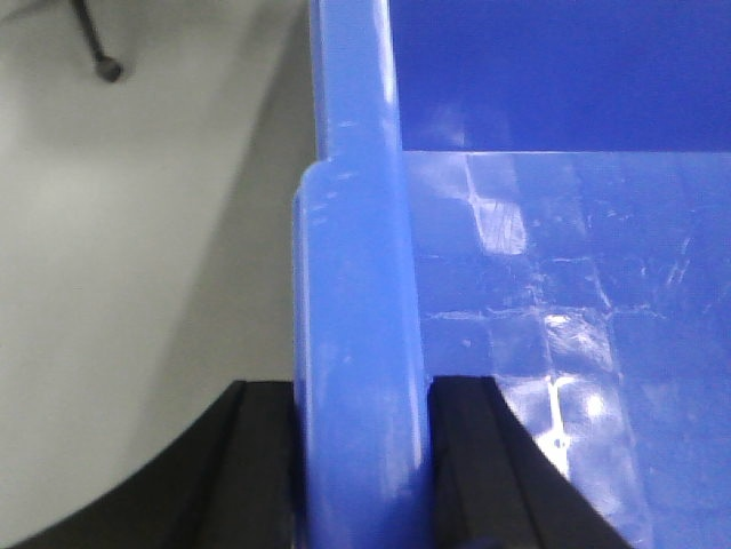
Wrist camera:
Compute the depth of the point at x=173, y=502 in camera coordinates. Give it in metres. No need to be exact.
I'd say 0.07 m.
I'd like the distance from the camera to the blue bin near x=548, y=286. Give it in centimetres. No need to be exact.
The blue bin near x=548, y=286 sits about 29 cm away.
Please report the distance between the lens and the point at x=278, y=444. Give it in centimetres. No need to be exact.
I'd estimate 9 cm.
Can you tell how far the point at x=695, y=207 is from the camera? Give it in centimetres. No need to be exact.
It's about 31 cm away.
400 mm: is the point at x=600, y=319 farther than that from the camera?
no
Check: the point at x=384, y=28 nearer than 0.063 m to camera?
no
